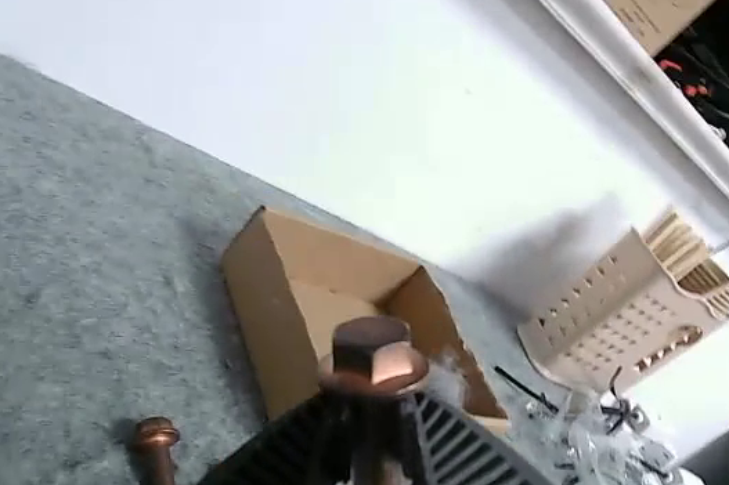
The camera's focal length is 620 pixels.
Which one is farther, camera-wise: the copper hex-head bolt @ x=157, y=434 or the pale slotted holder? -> the pale slotted holder
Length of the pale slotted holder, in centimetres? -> 20.0 cm
